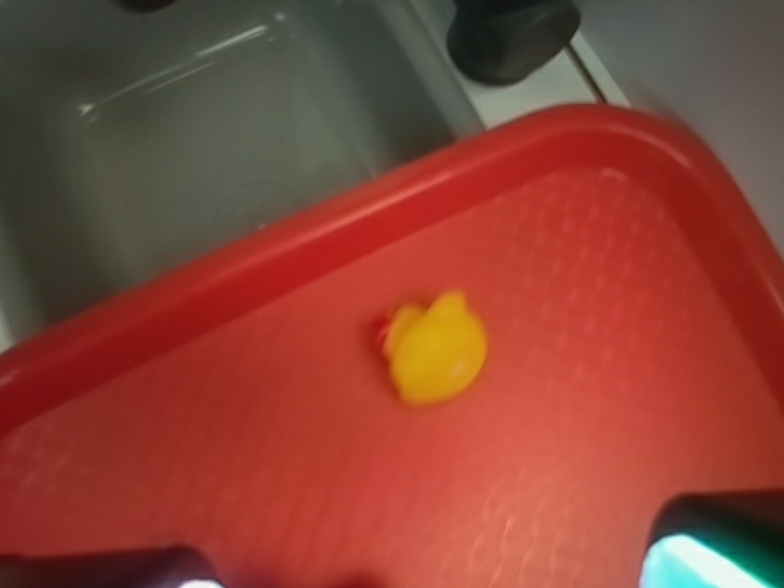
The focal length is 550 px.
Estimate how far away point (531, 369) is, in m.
0.176
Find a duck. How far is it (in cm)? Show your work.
Position in the image: (432, 350)
Endpoints: (387, 365), (484, 332)
Size in the image = √((484 − 387)² + (365 − 332)²) = 102 px
True size ≈ 3.0 cm
Depth = focal length × true size / size in the image = 550 × 3.0 / 102 = 16.2 cm
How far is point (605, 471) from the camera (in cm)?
17.4
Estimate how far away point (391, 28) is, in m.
0.192
